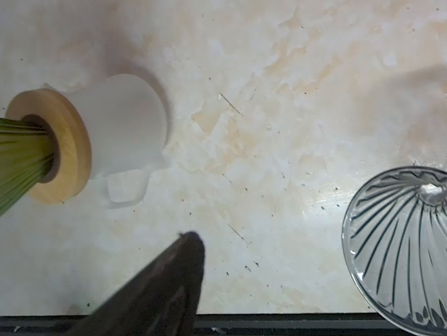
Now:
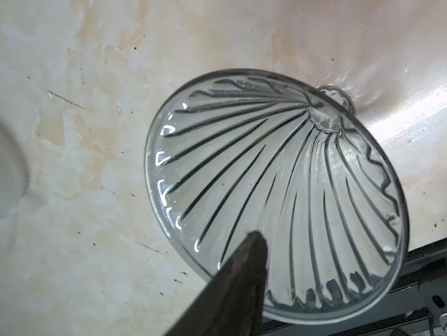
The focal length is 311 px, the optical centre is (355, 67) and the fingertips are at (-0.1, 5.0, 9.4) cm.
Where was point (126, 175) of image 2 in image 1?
[248, 173]
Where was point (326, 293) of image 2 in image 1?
[431, 318]
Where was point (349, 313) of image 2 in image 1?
out of view
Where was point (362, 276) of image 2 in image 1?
out of view
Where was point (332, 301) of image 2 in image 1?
[435, 325]
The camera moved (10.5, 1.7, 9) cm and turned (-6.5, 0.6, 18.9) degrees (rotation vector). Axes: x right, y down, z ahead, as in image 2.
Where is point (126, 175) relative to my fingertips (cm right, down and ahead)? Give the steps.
Same point in image 1: (248, 173)
Lens distortion: small
Corrected for the turn = (248, 173) rotated by (6.5, -0.6, -18.9) degrees = (282, 164)
Disparity in x = 282 − 126 = 156 px
Pixels from centre = 282 − 355 = -73 px
Depth = (focal length × move right − pixels from centre × move ahead) ÷ disparity = (311 × 10.5 − (-73) × 9) ÷ 156 = (3265.5 − (-657)) ÷ 156 = 3922.5 ÷ 156 = 25.1 cm
Right of the camera ≈ -18.5 cm
Down from the camera ≈ 8.2 cm
Offset = (right, down, depth) − fingertips = (-18.5, 8.2, 25.1) − (-0.1, 5.0, 9.4) = (-18.4, 3.2, 15.7) cm
Between the fingers? no
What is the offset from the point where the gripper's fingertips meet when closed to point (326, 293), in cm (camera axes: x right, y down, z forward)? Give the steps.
Same point in image 1: (431, 318)
Lens distortion: small
Corrected for the turn = (431, 318) rotated by (6.5, -0.6, -18.9) degrees = (488, 231)
Disparity in x = 488 − 326 = 162 px
Pixels from centre = 488 − 355 = 133 px
Depth = (focal length × move right − pixels from centre × move ahead) ÷ disparity = (311 × 10.5 − 133 × 9) ÷ 162 = (3265.5 − 1197) ÷ 162 = 2068.5 ÷ 162 = 12.8 cm
Right of the camera ≈ -1.2 cm
Down from the camera ≈ 8.7 cm
Offset = (right, down, depth) − fingertips = (-1.2, 8.7, 12.8) − (-0.1, 5.0, 9.4) = (-1.1, 3.7, 3.4) cm
Between the fingers? no
